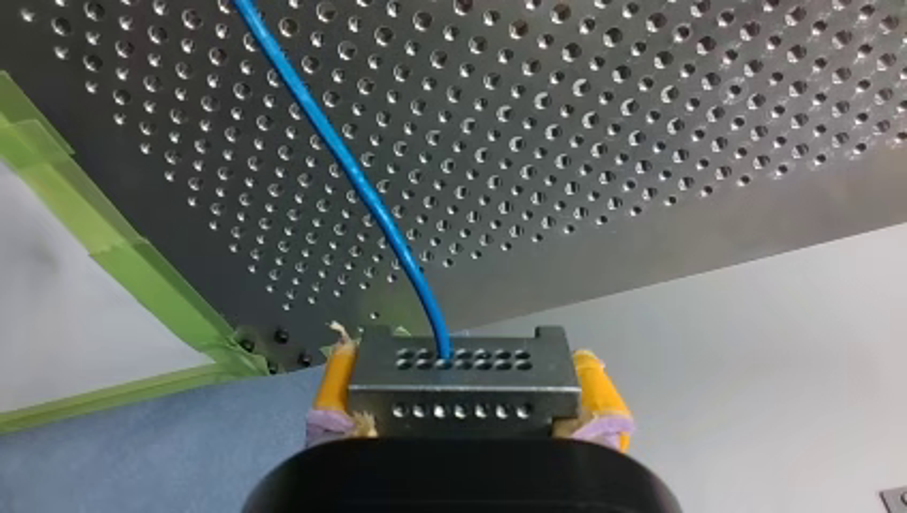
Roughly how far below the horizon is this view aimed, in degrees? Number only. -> 45
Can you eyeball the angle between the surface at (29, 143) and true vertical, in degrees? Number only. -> 90
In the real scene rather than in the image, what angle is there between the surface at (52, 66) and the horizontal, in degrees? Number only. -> 0
